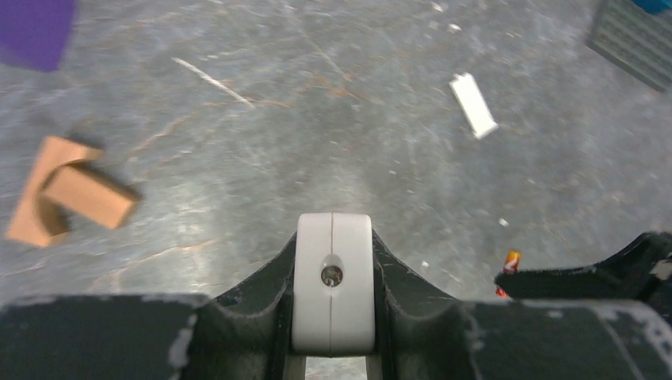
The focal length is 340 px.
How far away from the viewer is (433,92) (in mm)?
329

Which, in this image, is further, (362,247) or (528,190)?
(528,190)

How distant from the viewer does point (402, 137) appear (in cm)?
32.3

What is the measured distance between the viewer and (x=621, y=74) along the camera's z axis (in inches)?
15.29

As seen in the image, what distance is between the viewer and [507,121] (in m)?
0.352

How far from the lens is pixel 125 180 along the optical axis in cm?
26.5

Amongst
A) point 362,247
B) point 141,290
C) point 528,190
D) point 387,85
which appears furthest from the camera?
point 528,190

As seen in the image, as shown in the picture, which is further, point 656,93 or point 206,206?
point 656,93

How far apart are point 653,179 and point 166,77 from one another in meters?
0.541

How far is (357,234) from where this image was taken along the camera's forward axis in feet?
0.293

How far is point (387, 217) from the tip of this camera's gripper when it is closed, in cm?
18.0

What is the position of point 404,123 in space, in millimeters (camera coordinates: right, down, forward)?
(60, -63, 323)

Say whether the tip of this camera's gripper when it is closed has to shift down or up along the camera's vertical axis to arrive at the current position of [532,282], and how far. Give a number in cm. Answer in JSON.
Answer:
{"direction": "down", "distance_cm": 5.4}

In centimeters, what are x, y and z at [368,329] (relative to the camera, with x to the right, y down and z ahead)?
(0.7, 3.3, 8.1)

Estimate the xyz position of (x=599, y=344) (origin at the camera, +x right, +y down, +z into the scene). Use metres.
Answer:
(0.024, 0.015, 0.032)

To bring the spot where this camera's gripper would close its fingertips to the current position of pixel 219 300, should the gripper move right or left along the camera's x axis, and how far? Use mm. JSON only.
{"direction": "left", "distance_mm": 24}

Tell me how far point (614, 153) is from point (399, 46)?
287 millimetres

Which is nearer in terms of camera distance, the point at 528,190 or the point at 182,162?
the point at 182,162

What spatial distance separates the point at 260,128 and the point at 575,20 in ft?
1.177

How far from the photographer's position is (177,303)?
3.4 centimetres

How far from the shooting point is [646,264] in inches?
7.81

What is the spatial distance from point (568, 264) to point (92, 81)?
0.492 meters

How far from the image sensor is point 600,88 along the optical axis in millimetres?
382

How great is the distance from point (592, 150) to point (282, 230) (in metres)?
0.356

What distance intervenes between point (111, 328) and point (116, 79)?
0.953ft

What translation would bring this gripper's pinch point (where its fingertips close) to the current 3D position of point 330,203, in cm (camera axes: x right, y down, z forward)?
(-0.8, -0.7, 15.9)

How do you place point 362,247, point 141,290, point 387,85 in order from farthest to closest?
point 387,85 > point 141,290 > point 362,247
